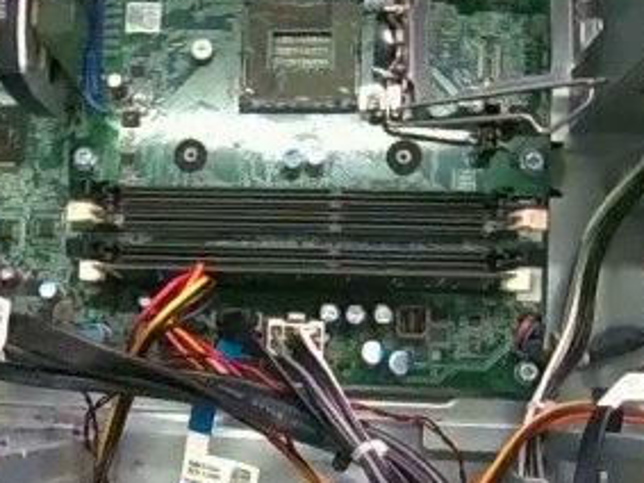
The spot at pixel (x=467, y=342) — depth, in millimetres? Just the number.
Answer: 320
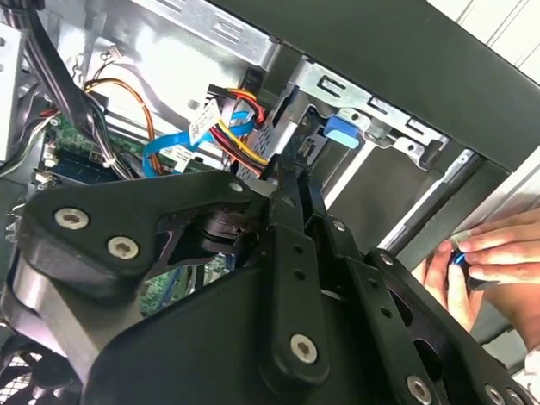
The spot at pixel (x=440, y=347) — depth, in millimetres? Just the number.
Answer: 93
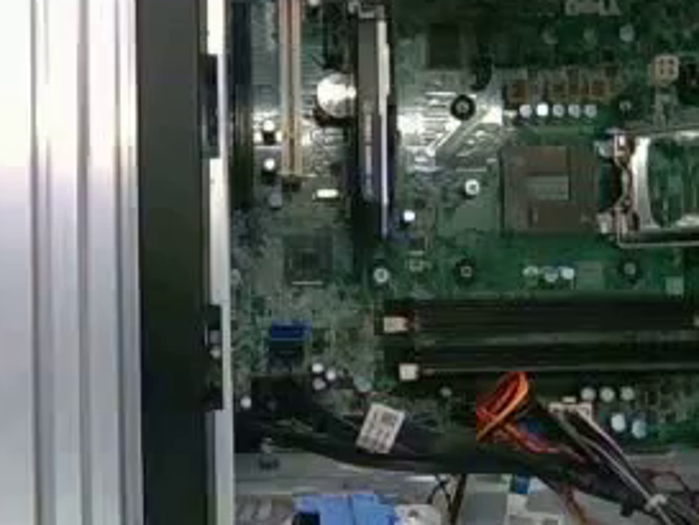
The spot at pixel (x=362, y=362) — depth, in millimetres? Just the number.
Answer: 455
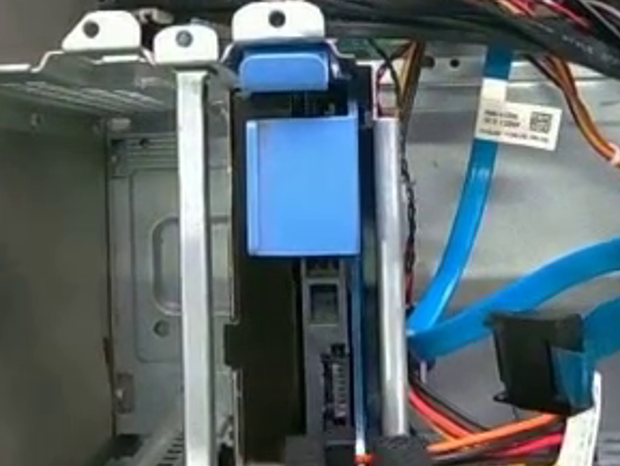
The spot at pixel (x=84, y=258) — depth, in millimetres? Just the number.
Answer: 284
